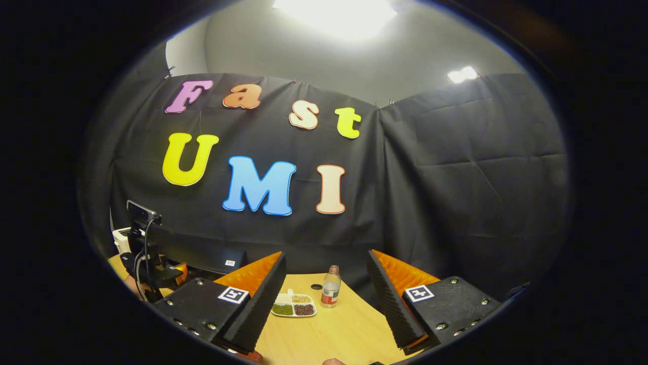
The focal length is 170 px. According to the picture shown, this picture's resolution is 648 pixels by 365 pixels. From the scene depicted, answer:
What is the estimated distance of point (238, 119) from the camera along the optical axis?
0.67 m

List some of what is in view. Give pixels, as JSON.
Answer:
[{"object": "wood-grain table", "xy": [344, 334]}]

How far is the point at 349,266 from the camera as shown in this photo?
77.2 cm

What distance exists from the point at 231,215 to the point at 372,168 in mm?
797

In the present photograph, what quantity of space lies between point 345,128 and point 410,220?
68.9 centimetres

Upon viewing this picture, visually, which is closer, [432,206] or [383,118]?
[432,206]

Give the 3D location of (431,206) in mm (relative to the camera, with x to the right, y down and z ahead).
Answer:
(507, 111, 656)

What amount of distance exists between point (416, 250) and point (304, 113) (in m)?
1.02

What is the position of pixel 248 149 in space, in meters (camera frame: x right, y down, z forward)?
(-0.355, -0.191, 0.678)

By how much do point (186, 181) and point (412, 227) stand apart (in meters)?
1.14

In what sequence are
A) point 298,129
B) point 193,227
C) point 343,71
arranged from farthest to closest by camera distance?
1. point 343,71
2. point 298,129
3. point 193,227

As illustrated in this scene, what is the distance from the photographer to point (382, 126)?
39.32 inches

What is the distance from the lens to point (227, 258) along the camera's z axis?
1.341 feet

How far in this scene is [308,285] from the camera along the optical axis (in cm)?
56.9

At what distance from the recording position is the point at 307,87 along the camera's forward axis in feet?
2.78

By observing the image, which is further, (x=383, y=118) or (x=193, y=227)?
(x=383, y=118)

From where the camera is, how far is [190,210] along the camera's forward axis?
0.54m

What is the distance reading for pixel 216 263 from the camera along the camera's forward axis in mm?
357
